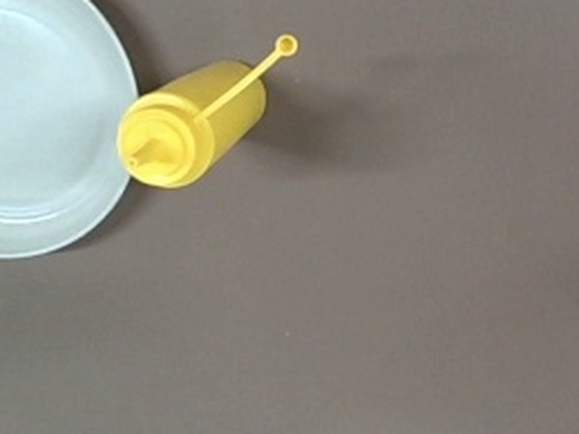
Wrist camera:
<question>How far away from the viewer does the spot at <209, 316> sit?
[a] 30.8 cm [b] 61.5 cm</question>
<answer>b</answer>
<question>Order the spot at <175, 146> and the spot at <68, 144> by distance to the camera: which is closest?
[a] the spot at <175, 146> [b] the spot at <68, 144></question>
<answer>a</answer>
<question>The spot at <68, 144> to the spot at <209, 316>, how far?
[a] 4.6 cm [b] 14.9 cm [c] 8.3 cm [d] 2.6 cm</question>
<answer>b</answer>
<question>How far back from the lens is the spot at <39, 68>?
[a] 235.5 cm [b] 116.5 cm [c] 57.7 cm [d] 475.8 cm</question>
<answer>c</answer>
